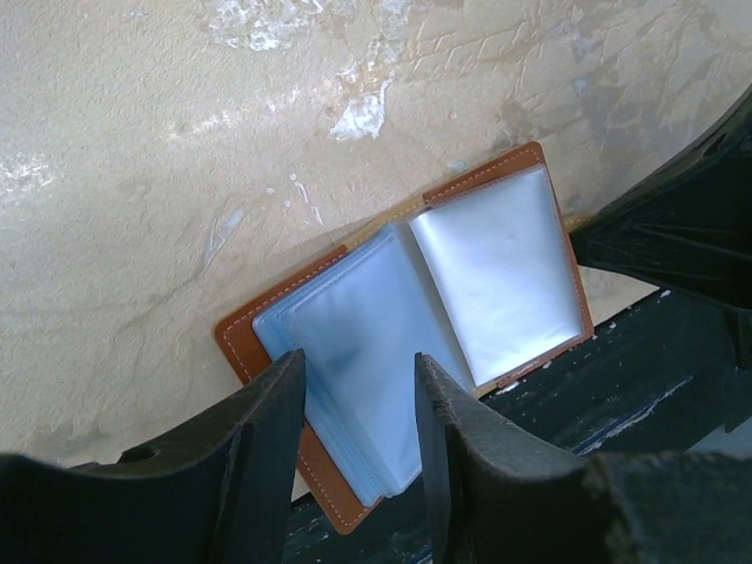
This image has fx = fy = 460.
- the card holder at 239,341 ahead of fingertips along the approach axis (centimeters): 1.5
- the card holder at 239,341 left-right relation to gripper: left
